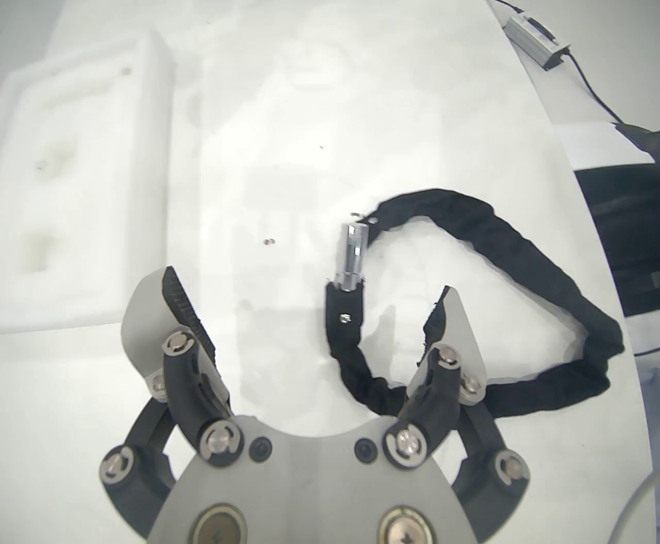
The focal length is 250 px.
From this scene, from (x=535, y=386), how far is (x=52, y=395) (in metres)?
0.391

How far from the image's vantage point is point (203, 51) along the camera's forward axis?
0.894 ft

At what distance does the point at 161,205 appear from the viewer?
22.6 cm

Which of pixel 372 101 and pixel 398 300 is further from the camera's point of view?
pixel 372 101

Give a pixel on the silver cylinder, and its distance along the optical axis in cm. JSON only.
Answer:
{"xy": [352, 251], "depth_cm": 17.6}

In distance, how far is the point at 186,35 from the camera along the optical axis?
0.921ft

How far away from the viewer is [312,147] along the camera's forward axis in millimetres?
234

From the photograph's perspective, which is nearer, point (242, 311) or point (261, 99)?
point (242, 311)

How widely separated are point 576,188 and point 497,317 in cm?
14.9

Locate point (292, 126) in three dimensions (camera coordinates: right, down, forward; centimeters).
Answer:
(-2.3, -14.8, 24.0)

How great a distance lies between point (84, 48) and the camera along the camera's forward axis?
0.774 feet

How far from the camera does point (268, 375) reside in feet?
0.631

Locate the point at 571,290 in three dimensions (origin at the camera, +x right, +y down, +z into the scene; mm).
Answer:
(191, 11, 172)

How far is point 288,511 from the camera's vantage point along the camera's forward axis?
49 mm

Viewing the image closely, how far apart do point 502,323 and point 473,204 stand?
3.80 inches

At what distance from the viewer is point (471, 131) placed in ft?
0.742

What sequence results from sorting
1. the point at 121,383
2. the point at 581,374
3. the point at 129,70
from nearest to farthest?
1. the point at 581,374
2. the point at 121,383
3. the point at 129,70

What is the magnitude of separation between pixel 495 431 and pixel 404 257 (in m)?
0.149
